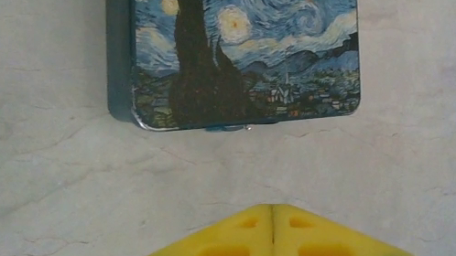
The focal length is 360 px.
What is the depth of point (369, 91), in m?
0.40
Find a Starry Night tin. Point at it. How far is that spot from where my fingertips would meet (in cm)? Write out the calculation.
Where the fingertips would meet: at (273, 223), depth ≈ 9.3 cm
Starry Night tin: at (232, 11), depth ≈ 21.7 cm
Forward = object depth − fingertip depth = 21.7 − 9.3 = 12.4 cm
Right of the fingertips ≈ -2.4 cm
Down from the fingertips ≈ -8.2 cm
Distance = √(forward² + right² + down²) = √(12.4² + (-2.4)² + (-8.2)²) = 15.1 cm
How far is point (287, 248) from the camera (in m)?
0.07
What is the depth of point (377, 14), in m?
0.42
